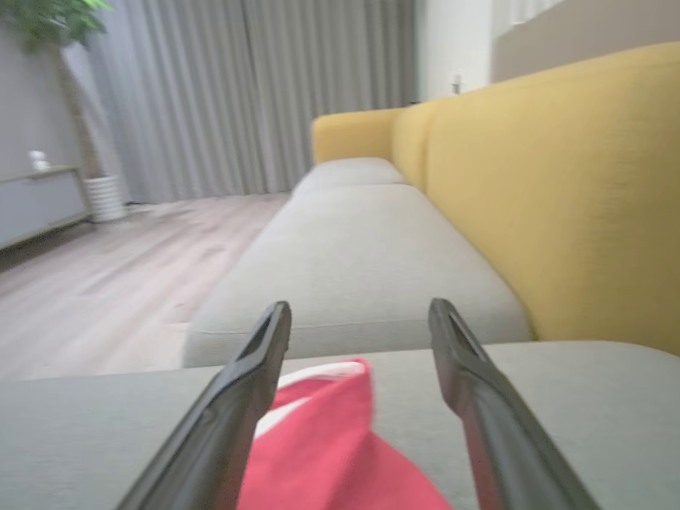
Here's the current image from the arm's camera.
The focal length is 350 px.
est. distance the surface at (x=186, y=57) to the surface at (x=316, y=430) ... 387 centimeters.
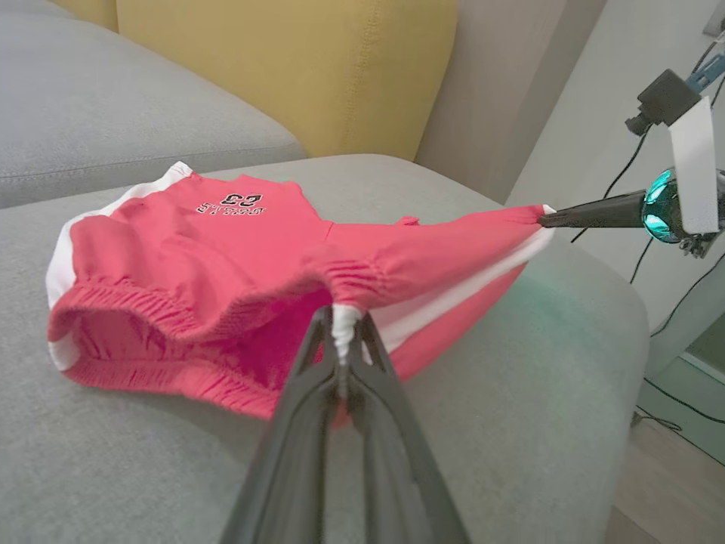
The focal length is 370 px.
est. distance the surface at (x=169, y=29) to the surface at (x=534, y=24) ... 94 centimeters.
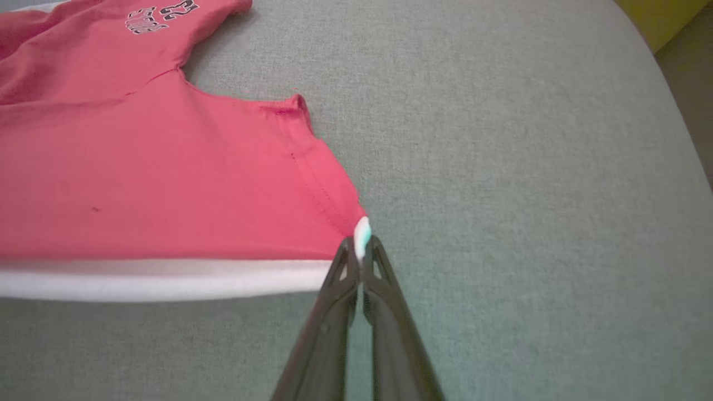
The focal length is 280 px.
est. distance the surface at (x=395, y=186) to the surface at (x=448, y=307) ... 8 centimeters.
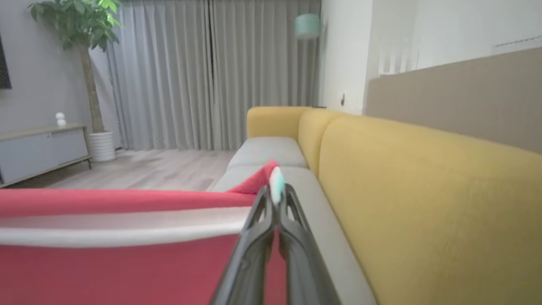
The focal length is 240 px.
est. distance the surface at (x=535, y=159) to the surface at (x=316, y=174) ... 116 centimeters.
